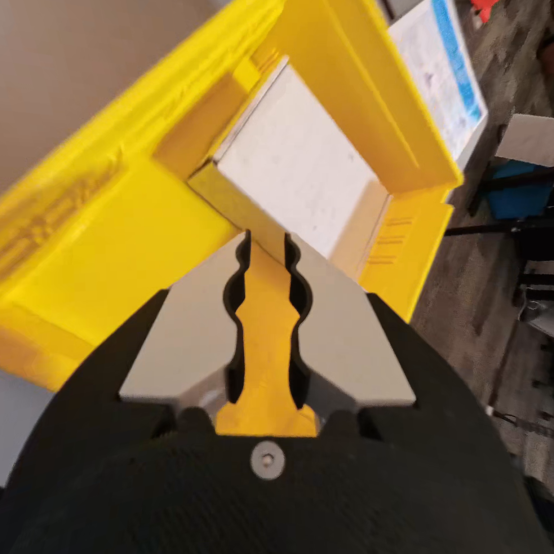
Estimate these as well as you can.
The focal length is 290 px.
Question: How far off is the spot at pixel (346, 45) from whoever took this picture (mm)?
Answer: 209 millimetres

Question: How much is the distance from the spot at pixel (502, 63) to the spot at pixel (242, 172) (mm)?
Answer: 3469 millimetres

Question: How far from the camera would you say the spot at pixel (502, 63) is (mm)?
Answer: 2437 millimetres

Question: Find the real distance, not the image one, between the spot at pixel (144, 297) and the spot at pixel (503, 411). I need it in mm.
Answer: 3065 millimetres

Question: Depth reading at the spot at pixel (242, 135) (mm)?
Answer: 186 millimetres

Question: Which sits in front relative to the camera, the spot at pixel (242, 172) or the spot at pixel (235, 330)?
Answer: the spot at pixel (235, 330)

